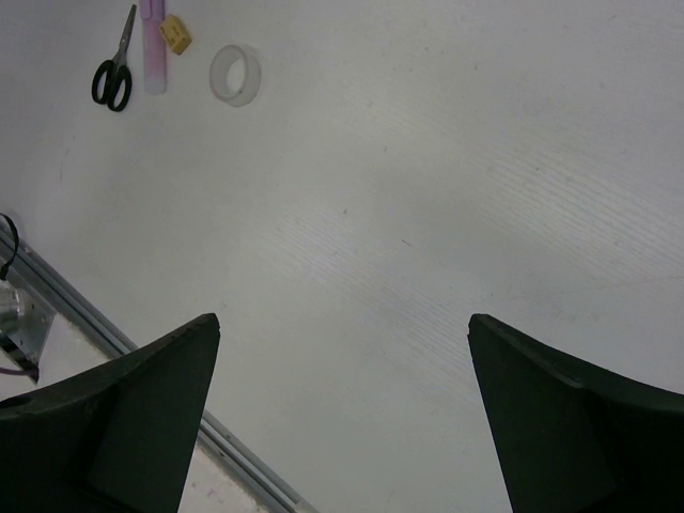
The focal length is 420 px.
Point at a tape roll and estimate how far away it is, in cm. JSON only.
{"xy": [238, 96], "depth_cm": 40.2}
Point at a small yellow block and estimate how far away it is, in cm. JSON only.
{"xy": [172, 29], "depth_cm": 42.8}
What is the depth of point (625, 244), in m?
0.29
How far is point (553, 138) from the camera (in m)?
0.31
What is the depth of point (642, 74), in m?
0.28
